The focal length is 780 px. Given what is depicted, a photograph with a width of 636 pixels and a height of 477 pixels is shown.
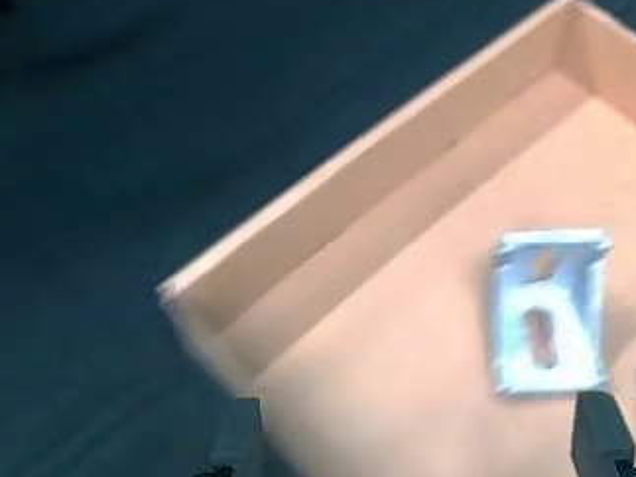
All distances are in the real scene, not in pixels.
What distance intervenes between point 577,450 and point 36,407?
7.16 inches

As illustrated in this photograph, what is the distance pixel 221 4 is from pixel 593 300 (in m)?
0.215

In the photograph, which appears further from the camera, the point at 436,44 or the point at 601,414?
the point at 436,44

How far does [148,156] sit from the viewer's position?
317mm

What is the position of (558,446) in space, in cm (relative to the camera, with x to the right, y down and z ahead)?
(7.8, 6.7, 25.4)

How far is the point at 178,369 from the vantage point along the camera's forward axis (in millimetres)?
273

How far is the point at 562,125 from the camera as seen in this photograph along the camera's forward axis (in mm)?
320

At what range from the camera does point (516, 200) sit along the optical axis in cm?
30.2

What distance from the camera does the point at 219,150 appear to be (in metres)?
0.319

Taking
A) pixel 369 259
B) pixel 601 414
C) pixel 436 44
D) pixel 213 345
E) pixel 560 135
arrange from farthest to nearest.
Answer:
pixel 436 44
pixel 560 135
pixel 369 259
pixel 213 345
pixel 601 414

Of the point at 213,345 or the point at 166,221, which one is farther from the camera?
the point at 166,221

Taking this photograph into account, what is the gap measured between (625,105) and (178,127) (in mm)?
189

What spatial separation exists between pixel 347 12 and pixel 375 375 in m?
0.176

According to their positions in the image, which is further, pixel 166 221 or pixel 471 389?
pixel 166 221

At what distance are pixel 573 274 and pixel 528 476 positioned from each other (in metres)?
0.066

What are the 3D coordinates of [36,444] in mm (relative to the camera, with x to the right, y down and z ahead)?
(-90, 65, 262)

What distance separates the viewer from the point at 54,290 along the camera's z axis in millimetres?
289

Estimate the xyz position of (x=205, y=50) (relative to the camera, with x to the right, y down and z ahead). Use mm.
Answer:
(-51, -85, 346)

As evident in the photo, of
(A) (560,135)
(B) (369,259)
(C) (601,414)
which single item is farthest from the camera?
(A) (560,135)

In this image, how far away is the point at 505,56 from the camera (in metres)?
0.297

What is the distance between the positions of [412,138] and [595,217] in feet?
0.258

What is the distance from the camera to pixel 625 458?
0.145 metres

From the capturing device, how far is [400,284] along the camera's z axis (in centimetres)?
28.5
